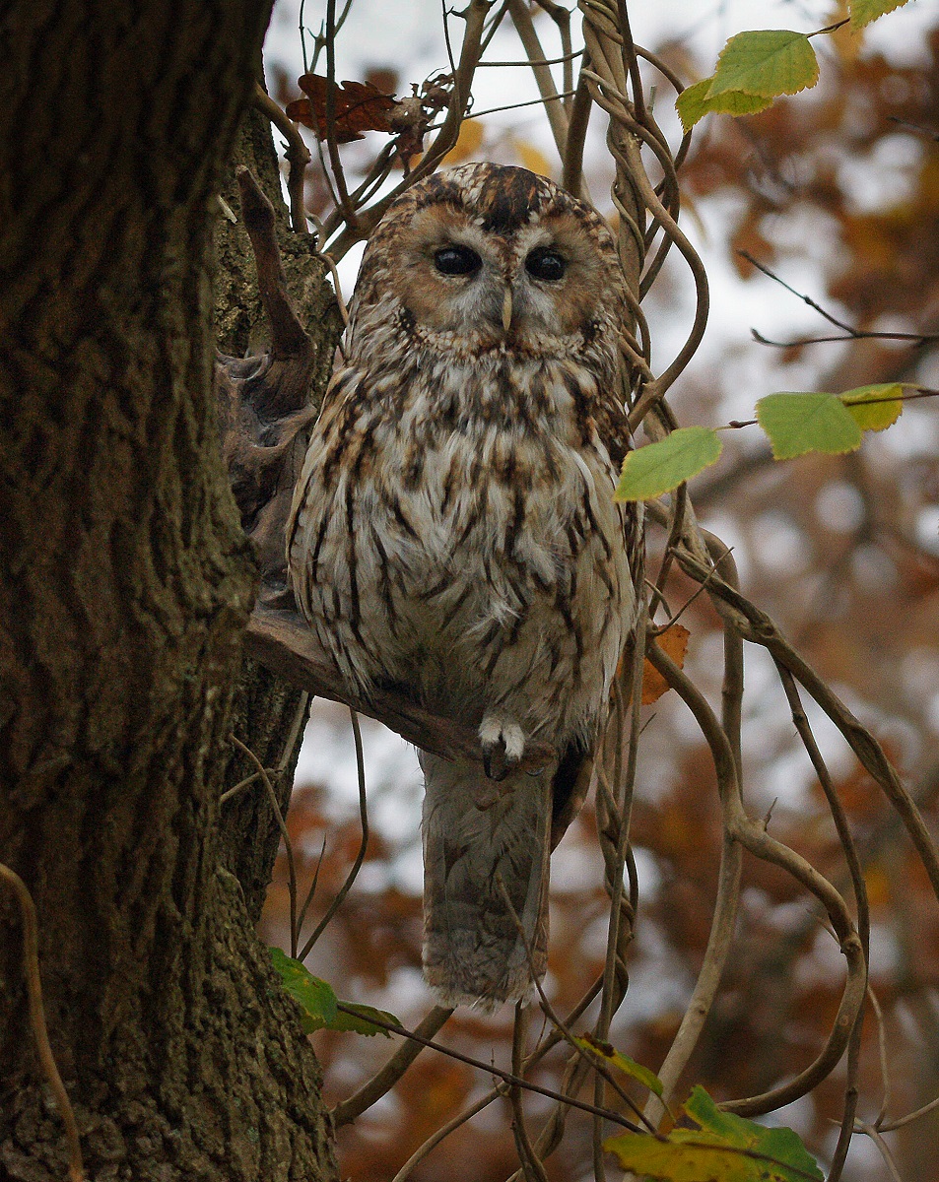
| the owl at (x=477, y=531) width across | 15.1 cm |
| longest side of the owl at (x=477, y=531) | 37.5 cm |
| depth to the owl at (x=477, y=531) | 78.1 cm |
